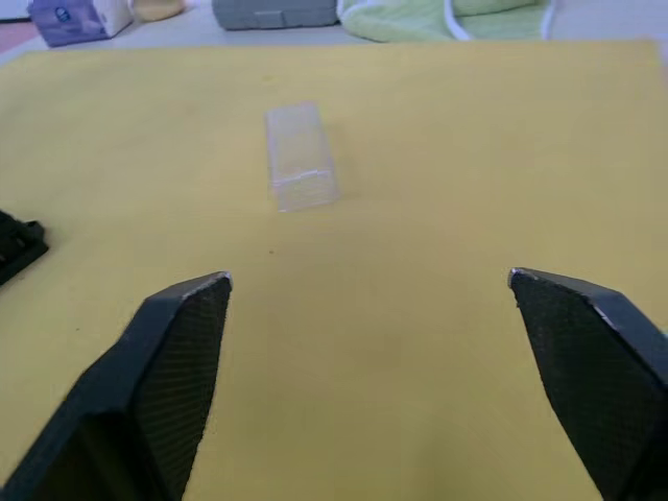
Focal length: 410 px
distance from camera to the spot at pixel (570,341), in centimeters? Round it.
8
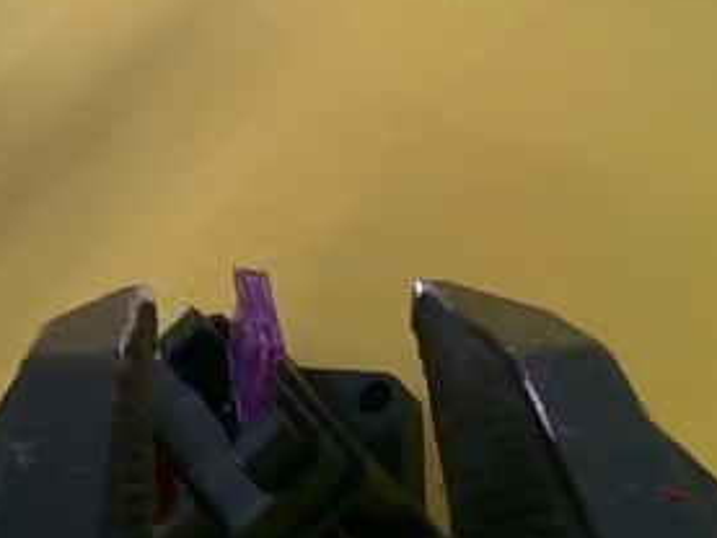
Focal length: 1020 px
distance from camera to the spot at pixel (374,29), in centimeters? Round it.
21
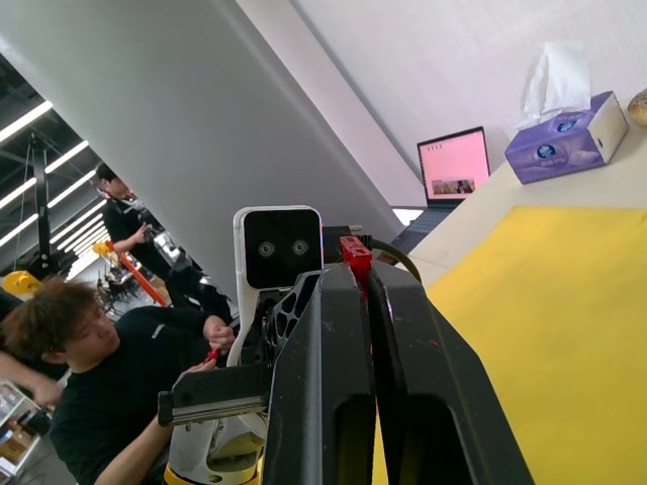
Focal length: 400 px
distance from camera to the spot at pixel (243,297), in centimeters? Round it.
19
